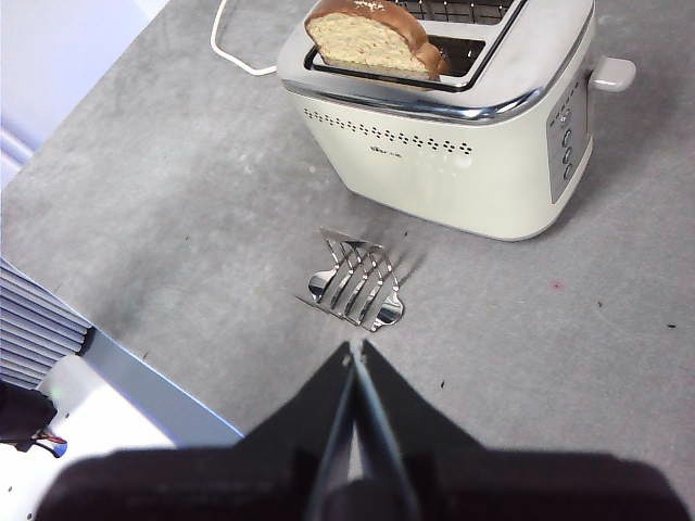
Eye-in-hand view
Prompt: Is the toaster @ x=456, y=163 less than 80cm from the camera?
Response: yes

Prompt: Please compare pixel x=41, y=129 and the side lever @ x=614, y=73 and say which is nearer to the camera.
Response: the side lever @ x=614, y=73

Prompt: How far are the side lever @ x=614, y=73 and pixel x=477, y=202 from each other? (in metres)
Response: 0.135m

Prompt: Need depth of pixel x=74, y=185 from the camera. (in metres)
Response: 0.805m

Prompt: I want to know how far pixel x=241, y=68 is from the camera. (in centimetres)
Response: 79.2cm

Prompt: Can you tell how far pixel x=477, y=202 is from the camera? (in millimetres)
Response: 419mm

